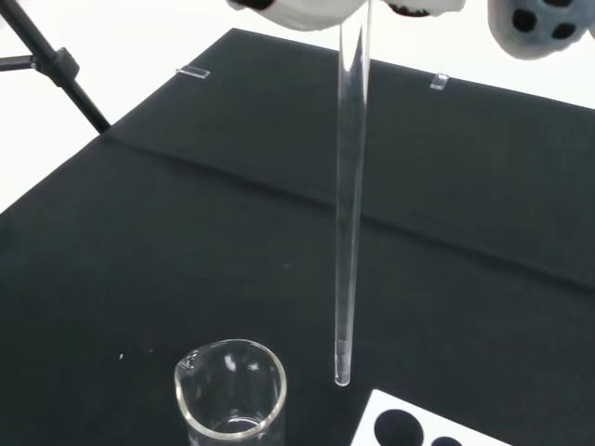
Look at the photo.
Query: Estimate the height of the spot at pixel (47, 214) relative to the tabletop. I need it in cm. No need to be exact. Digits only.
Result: 0
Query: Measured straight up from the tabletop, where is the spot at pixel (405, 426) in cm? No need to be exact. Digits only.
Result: 7
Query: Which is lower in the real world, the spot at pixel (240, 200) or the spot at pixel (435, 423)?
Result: spot at pixel (240, 200)
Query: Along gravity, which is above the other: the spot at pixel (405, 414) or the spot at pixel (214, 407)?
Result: spot at pixel (405, 414)
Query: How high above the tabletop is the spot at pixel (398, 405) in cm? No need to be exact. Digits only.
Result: 8
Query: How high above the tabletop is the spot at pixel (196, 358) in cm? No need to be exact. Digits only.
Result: 9
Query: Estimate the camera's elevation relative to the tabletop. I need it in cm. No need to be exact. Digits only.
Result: 42
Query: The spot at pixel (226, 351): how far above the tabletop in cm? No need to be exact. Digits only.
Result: 9
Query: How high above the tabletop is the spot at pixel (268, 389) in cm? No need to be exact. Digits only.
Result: 7
